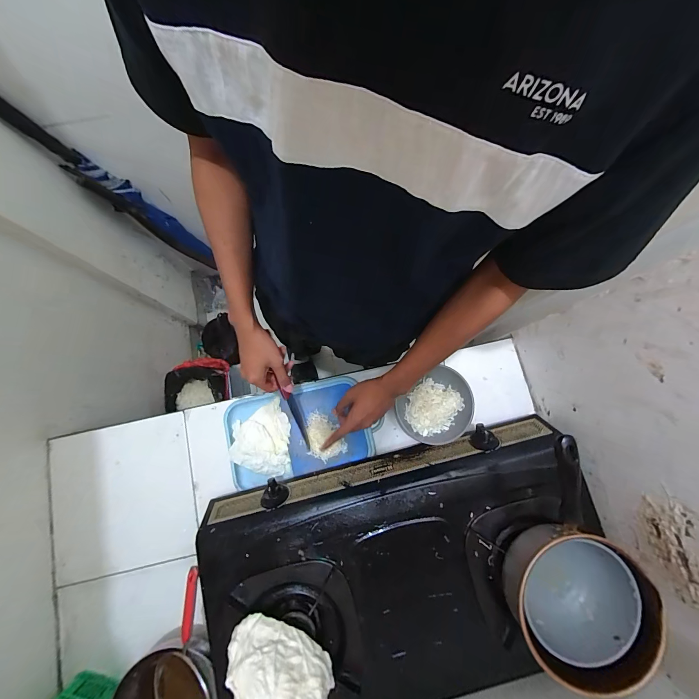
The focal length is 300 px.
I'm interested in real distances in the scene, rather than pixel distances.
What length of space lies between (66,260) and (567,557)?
1.28 metres

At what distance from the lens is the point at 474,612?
0.50 meters

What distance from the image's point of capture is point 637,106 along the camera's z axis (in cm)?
24.3

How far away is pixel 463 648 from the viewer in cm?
49.2

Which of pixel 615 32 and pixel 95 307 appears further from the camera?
pixel 95 307

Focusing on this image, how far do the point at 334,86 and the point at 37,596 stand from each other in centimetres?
92.2

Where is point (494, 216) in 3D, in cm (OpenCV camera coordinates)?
(11.7, -10.7, 24.5)

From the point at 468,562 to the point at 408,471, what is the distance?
17.2 cm

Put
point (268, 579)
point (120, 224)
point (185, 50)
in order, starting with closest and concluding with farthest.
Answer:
point (185, 50), point (268, 579), point (120, 224)

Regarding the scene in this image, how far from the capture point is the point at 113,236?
970 mm

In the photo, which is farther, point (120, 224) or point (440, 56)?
point (120, 224)

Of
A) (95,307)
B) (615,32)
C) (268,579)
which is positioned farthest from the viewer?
(95,307)

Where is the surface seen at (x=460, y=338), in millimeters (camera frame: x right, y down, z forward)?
(163, -16, 444)

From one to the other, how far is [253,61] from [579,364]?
613 mm

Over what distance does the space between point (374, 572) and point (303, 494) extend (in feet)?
0.58

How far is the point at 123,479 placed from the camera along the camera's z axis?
644mm

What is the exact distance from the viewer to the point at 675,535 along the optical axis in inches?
16.96

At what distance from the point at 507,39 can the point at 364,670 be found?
0.84m

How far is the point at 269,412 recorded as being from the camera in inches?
26.32

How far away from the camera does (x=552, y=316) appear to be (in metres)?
0.58

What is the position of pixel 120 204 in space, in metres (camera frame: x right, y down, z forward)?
(-0.681, -0.432, 0.905)

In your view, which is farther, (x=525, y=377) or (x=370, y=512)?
(x=525, y=377)

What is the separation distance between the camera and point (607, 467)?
52.6cm
